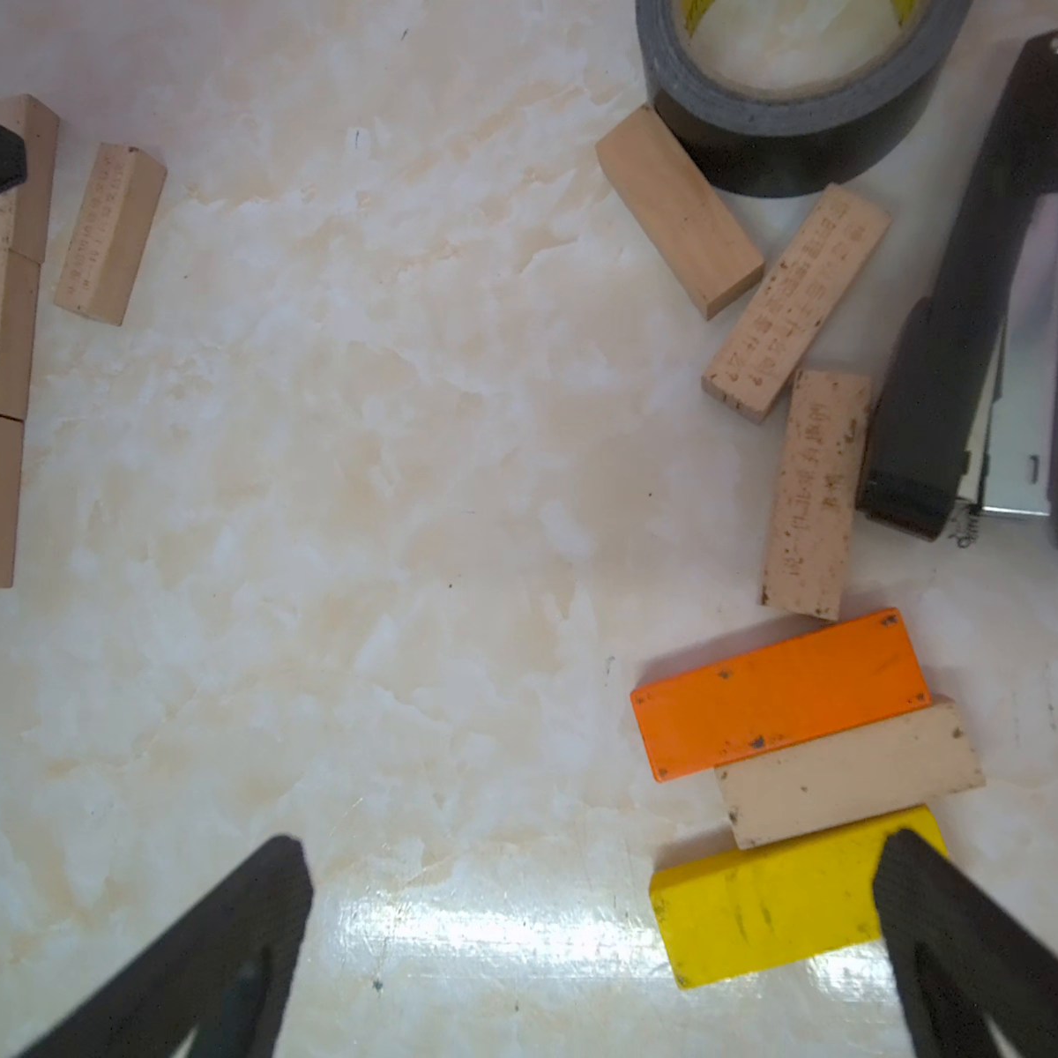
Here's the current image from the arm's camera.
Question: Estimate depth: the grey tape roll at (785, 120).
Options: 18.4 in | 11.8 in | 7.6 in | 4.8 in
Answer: 7.6 in

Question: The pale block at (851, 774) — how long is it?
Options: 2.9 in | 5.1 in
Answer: 2.9 in

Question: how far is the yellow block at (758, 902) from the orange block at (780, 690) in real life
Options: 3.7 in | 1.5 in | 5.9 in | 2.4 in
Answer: 2.4 in

